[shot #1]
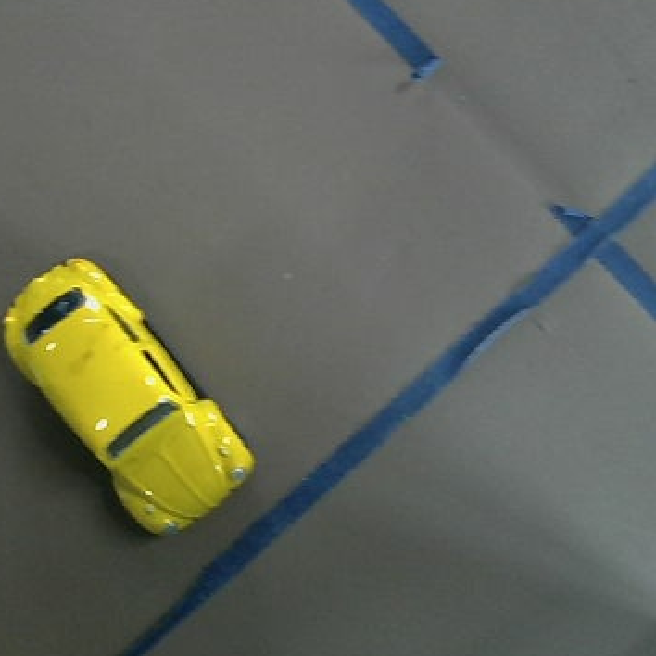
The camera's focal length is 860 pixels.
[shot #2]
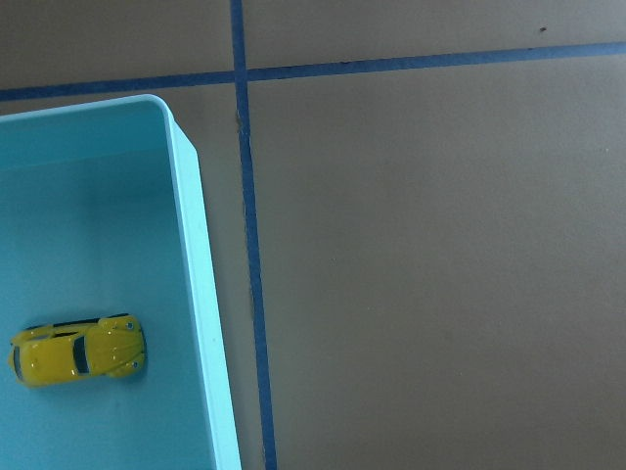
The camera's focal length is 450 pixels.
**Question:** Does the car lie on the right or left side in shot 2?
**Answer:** left

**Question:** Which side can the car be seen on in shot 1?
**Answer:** left

